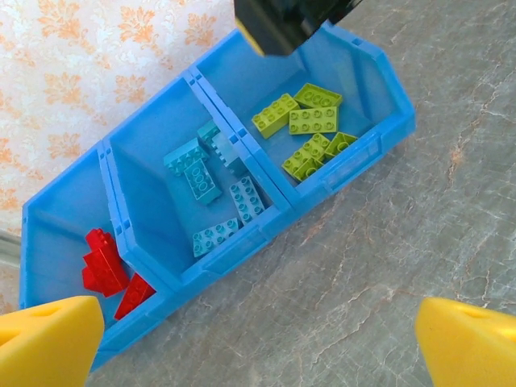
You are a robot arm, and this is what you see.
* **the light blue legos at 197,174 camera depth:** 44.5 cm
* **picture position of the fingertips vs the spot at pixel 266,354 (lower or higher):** higher
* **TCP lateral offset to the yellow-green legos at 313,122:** 6.9 cm to the right
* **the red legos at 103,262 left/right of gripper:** left
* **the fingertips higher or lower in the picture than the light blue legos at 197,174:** lower
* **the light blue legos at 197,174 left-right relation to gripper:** left
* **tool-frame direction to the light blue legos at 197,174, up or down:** down
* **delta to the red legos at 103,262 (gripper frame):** 20.5 cm to the left; 19.2 cm down; 26.5 cm forward
